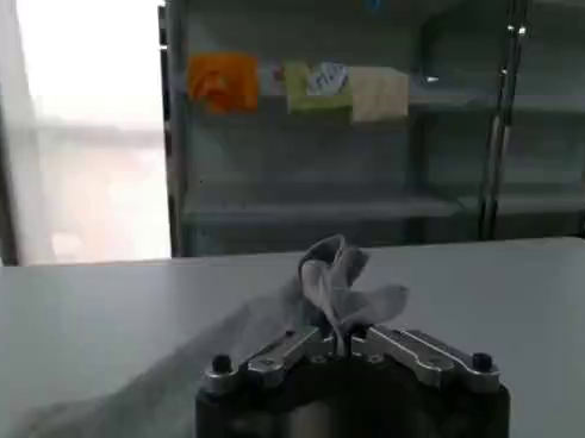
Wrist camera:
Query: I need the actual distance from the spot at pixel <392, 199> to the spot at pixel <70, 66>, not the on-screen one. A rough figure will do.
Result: 1.3 m
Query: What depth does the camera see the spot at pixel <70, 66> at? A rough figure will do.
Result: 1.5 m
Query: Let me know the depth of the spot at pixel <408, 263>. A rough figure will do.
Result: 0.6 m
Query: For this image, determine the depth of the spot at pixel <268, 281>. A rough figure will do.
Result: 0.5 m
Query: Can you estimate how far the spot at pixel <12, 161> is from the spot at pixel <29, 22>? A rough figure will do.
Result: 0.5 m
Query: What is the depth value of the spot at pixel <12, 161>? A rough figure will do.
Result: 1.6 m
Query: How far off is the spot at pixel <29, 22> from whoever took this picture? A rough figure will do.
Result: 1.5 m
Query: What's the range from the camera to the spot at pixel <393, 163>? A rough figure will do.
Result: 1.6 m
